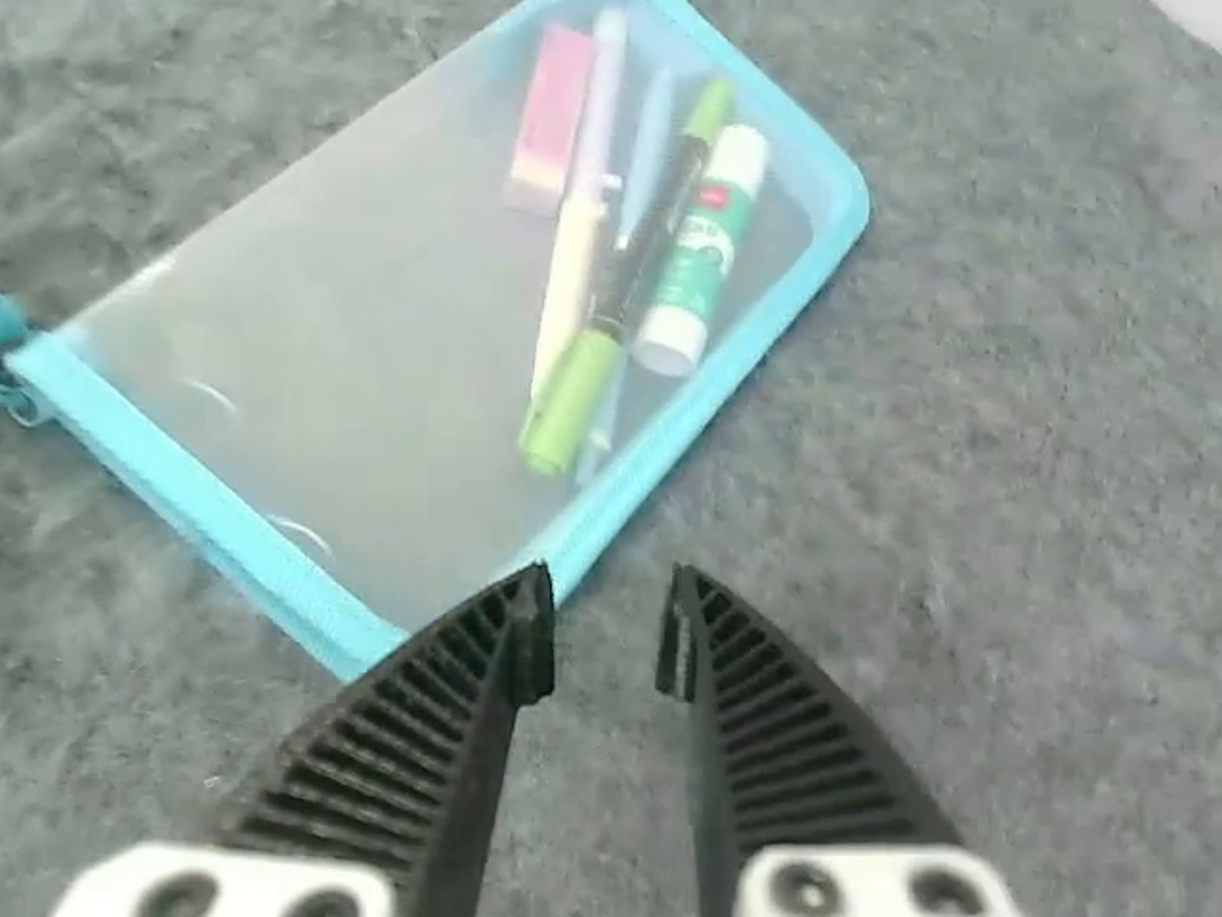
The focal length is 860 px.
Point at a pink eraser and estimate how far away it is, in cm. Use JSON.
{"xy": [545, 144], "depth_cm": 27.1}
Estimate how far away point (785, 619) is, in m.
0.241
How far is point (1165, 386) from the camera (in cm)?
30.5
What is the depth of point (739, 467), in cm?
25.3
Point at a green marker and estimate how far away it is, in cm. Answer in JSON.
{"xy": [569, 396], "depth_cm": 24.5}
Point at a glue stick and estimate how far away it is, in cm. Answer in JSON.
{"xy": [673, 335], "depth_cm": 26.1}
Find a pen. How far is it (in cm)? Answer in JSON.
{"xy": [583, 209], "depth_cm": 26.7}
